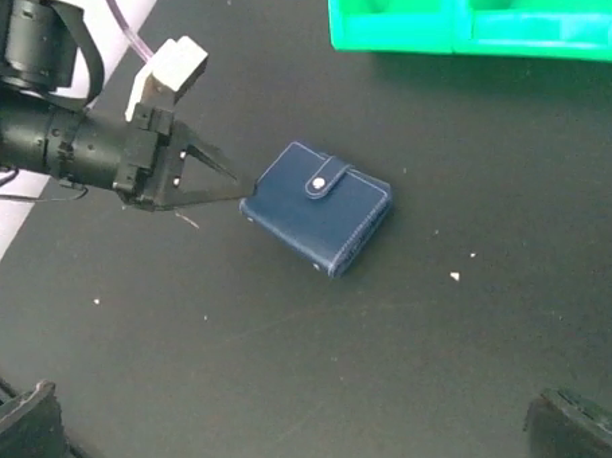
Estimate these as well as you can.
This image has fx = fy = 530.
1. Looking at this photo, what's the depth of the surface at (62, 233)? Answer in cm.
The surface at (62, 233) sits about 63.2 centimetres away.
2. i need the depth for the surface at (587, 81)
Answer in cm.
It's 36.5 centimetres away.
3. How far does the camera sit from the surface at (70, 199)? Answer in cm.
Looks like 64.9 centimetres.
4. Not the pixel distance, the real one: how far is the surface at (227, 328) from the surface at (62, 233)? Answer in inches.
My estimate is 12.7 inches.
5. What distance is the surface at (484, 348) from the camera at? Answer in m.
About 0.317 metres.
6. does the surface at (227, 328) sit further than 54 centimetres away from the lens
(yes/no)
No.
